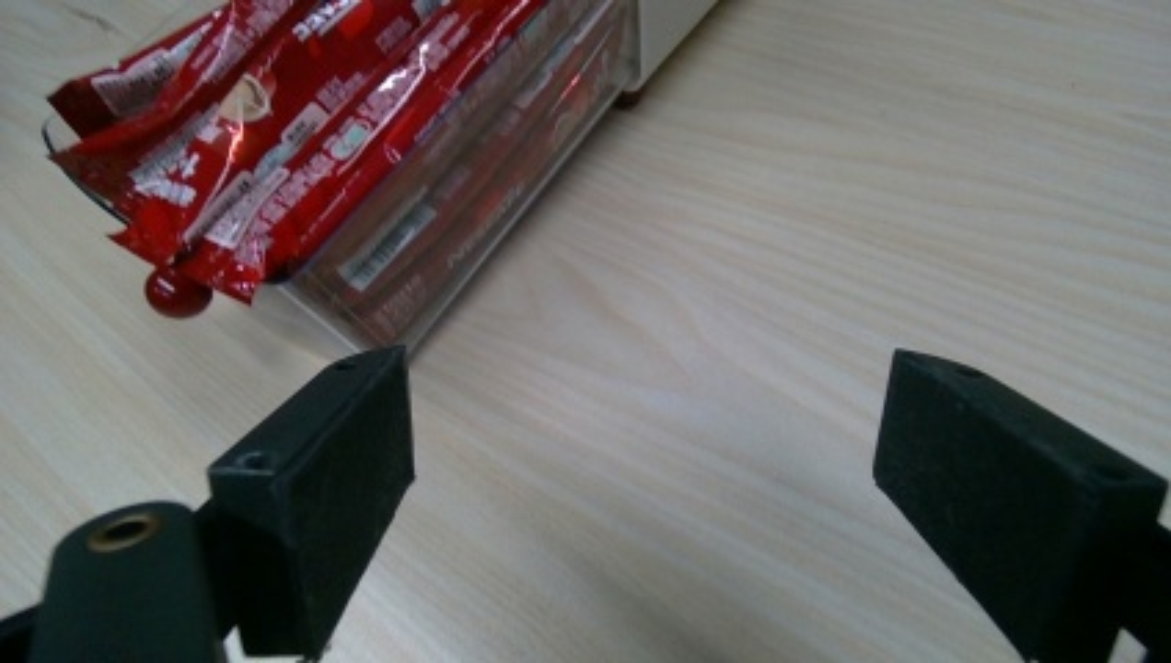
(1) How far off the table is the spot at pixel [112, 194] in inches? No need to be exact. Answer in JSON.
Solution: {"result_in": 2}
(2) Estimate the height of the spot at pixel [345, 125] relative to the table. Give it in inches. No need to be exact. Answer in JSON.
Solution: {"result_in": 3}
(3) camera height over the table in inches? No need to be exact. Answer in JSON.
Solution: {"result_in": 7}
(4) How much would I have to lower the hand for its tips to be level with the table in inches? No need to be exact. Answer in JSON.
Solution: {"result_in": 3}
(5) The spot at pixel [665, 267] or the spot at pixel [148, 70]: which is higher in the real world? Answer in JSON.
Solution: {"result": "spot at pixel [148, 70]"}
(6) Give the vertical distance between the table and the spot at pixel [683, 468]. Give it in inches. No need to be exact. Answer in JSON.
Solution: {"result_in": 0}
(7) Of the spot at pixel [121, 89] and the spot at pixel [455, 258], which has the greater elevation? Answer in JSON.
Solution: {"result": "spot at pixel [121, 89]"}
